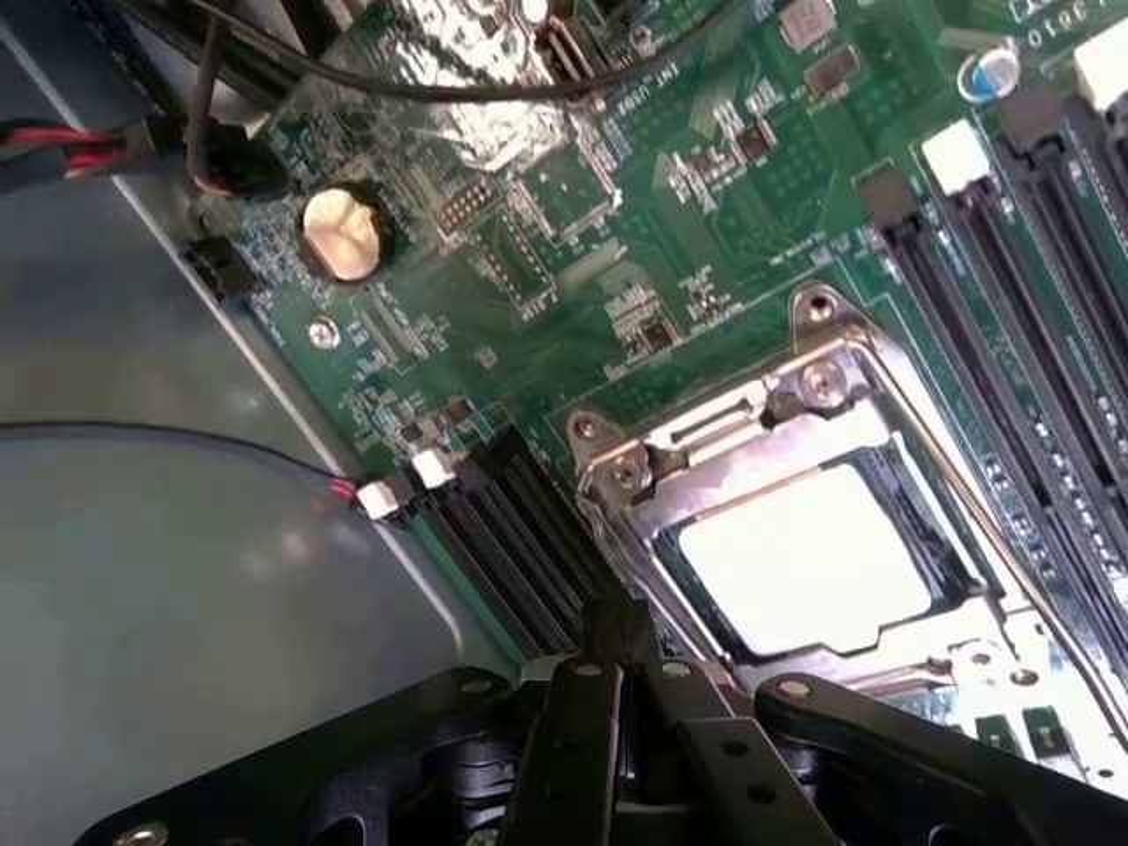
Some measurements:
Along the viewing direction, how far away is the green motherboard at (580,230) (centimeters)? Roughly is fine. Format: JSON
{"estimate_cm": 14}
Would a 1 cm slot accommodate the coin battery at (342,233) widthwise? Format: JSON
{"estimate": false}
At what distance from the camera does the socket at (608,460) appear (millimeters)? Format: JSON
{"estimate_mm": 157}
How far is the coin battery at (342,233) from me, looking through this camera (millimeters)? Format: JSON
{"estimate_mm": 155}
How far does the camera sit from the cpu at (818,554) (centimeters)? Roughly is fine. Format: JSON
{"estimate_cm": 15}
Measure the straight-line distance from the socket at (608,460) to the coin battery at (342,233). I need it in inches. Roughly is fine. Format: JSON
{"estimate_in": 3}
